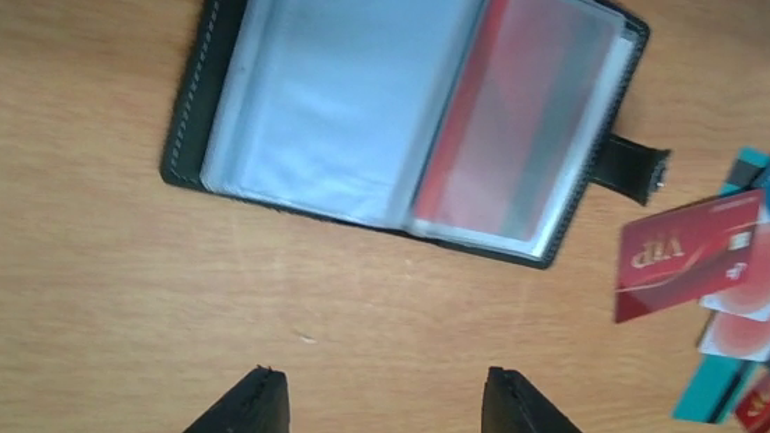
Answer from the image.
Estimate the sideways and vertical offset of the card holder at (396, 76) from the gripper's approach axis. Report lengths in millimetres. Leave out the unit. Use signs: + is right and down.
[+2, -33]
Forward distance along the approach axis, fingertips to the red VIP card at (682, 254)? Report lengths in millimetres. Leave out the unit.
159
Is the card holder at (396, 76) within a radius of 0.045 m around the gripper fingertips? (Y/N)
N.
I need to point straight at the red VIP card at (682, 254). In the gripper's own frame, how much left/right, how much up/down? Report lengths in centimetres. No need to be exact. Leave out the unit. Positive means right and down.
[+14, +7]
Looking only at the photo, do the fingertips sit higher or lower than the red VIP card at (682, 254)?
Lower.
